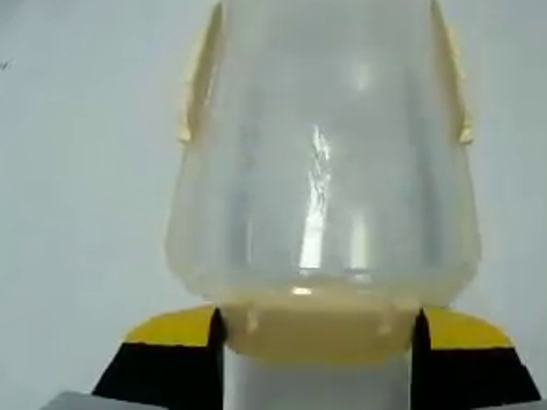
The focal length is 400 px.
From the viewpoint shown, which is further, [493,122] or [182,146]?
[182,146]

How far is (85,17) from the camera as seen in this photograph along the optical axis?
33.5 cm

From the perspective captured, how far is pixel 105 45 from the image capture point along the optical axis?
0.306 metres

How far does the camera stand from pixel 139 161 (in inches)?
9.81

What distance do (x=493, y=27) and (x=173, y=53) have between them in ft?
0.802

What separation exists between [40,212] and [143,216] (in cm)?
9.1

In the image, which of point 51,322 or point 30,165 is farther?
point 30,165

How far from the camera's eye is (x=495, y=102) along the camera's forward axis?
0.212 metres

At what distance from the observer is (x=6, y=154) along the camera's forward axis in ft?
0.929

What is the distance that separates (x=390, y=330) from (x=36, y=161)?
279 mm

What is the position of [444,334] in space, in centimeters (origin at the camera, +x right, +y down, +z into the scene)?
(4.3, 3.6, 9.4)

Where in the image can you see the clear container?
(323, 143)

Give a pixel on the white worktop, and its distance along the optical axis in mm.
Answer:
(27,152), 277 mm

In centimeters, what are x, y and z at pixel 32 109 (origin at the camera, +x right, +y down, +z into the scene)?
(-21.5, -7.2, 29.7)

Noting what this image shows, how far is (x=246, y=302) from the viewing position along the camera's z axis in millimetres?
117

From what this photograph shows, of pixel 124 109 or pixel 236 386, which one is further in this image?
pixel 124 109

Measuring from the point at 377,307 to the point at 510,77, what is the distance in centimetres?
19.6

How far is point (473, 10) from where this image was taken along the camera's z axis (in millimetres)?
243

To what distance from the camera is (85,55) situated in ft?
1.012
